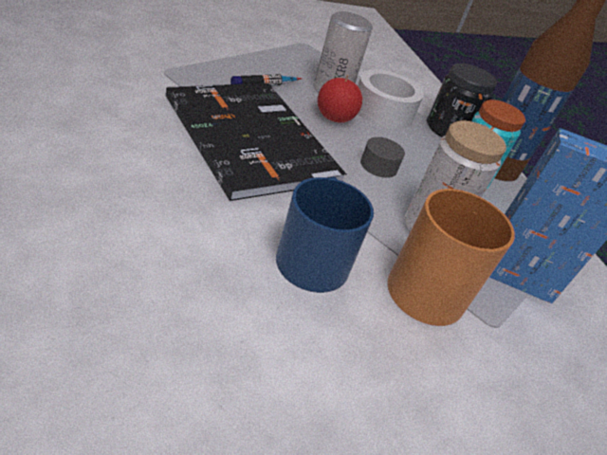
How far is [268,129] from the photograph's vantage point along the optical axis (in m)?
0.698

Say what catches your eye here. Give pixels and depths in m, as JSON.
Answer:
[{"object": "book", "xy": [250, 138], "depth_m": 0.670}, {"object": "mug", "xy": [445, 263], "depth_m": 0.467}]

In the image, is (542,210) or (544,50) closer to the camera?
(542,210)

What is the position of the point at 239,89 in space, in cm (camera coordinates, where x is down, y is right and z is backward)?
(-20.5, -9.5, -76.1)

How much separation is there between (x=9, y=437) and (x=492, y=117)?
608 mm

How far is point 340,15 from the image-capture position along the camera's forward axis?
0.779m

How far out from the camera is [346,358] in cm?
46.9

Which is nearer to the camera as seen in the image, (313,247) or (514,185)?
(313,247)

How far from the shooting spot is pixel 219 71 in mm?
821

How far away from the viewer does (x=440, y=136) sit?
2.695 feet

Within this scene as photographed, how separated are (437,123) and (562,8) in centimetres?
385.7

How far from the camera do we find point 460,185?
1.802 feet

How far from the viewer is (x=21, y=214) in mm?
508

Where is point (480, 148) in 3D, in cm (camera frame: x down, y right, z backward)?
(-8.2, 18.2, -52.7)

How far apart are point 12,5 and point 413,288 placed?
790 millimetres

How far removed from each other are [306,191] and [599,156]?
27.8 cm

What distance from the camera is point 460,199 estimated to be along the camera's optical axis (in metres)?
0.518
